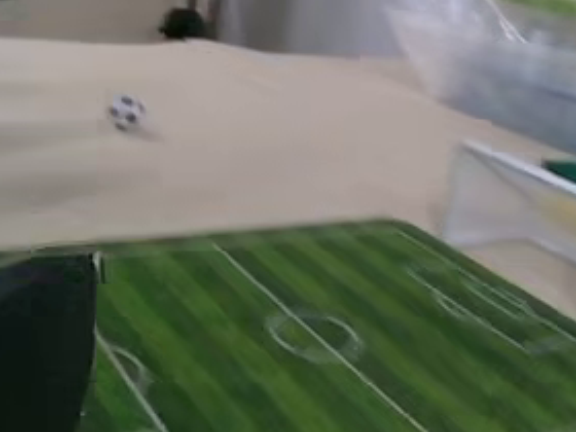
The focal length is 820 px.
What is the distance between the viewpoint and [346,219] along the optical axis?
0.43m

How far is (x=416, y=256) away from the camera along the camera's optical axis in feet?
1.28

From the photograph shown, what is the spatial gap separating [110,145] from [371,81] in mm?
410

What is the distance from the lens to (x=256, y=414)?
0.823 feet

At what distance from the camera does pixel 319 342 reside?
300 mm

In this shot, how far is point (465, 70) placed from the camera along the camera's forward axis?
2.551ft

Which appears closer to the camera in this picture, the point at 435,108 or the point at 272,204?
the point at 272,204

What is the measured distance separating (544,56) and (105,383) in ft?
1.88

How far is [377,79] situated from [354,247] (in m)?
0.51

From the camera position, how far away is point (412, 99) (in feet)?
2.58

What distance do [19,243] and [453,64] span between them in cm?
54.5

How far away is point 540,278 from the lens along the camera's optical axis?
0.39m

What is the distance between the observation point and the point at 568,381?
0.29 metres

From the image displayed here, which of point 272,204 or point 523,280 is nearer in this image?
point 523,280

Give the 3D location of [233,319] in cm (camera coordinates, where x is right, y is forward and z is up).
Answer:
(-2.0, 30.8, -3.9)

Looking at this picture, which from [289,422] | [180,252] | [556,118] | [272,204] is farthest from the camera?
[556,118]

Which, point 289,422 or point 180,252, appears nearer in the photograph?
point 289,422

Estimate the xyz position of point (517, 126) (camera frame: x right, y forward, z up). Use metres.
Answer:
(0.212, 0.729, 0.082)

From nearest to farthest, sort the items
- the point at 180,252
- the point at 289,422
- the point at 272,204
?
the point at 289,422, the point at 180,252, the point at 272,204

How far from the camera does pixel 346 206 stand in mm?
452

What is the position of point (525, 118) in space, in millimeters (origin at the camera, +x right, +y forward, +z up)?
(217, 723, 89)

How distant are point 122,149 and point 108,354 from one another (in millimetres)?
245

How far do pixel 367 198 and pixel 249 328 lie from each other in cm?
18.6
